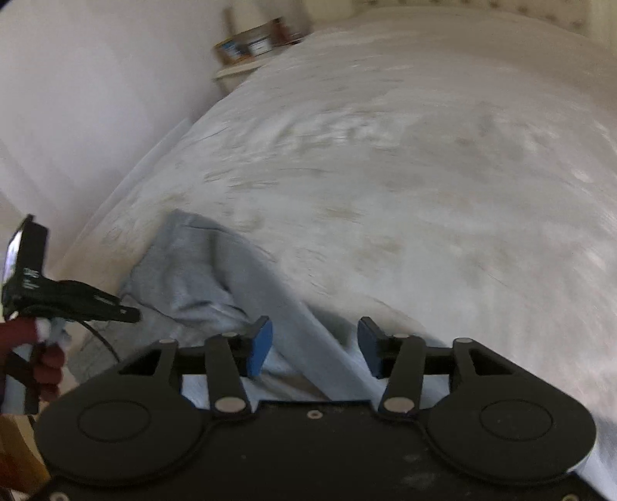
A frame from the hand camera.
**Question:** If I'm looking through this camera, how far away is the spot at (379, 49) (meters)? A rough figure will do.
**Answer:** Approx. 0.67 meters.

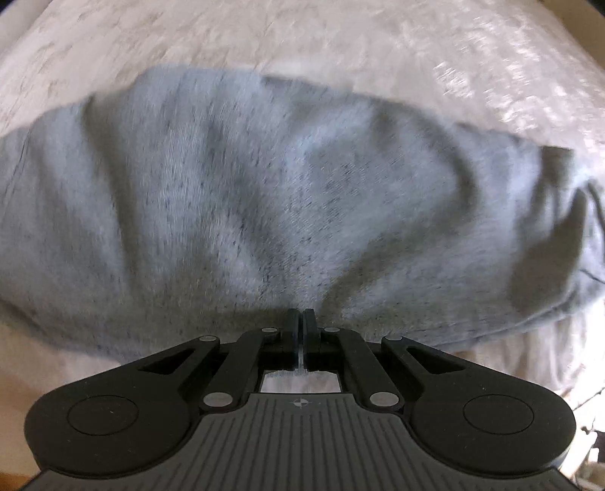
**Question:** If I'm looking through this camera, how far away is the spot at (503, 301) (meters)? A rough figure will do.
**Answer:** Approx. 0.16 meters.

